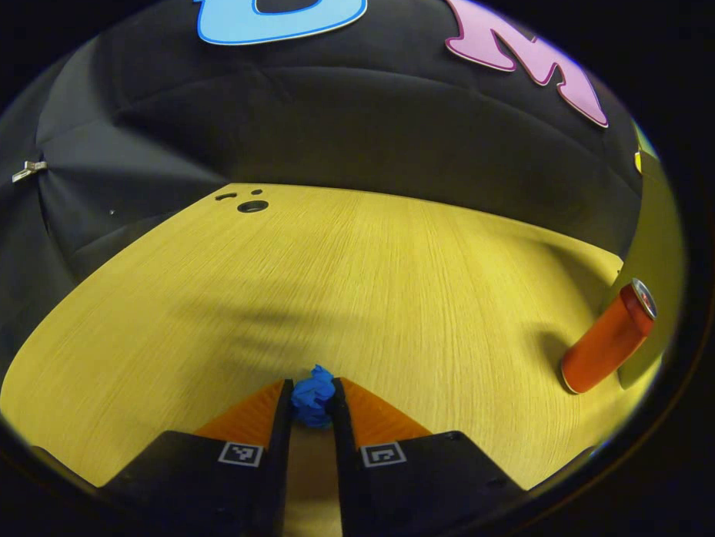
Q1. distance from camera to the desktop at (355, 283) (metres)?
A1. 0.242 metres

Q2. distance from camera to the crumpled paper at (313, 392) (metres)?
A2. 0.115 metres

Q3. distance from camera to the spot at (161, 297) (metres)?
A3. 0.186 metres

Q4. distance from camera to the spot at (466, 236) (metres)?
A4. 0.354 metres

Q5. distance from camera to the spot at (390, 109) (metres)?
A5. 0.303 metres

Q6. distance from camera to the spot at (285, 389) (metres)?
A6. 0.117 metres

